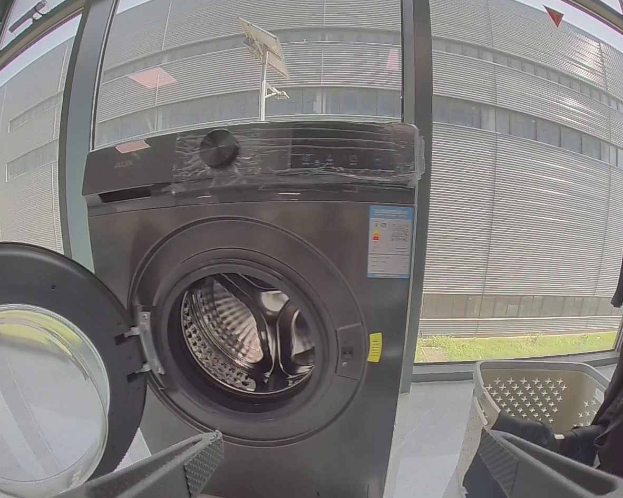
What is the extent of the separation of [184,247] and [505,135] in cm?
122.8

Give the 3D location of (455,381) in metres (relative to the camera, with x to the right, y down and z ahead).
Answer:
(0.646, 0.589, 1.032)

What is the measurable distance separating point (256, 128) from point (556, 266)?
1378mm

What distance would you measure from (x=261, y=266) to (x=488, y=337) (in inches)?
45.84

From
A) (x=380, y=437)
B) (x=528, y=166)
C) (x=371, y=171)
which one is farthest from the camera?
(x=528, y=166)

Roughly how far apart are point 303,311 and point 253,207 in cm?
18.3

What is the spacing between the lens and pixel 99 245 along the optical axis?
46.5 cm

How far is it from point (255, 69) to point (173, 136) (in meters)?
0.849

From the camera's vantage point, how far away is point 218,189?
1.384 feet

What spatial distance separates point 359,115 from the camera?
1.034 metres

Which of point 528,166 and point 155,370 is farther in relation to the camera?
point 528,166

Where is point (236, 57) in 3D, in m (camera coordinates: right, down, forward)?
(-0.333, -0.824, 1.069)

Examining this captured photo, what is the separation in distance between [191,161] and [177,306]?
0.264 m

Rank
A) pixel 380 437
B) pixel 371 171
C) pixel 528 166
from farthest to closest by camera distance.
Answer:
pixel 528 166, pixel 380 437, pixel 371 171

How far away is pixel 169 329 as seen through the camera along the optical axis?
485 mm

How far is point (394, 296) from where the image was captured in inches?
16.51

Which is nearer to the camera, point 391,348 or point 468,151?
point 391,348

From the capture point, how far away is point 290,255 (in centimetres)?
43.4

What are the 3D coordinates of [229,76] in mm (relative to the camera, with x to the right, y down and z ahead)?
(-357, -736, 1078)

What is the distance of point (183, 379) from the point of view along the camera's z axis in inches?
19.23

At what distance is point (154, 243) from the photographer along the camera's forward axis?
0.450 metres

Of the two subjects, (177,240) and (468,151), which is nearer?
(177,240)

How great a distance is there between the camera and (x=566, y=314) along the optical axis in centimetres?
101.4
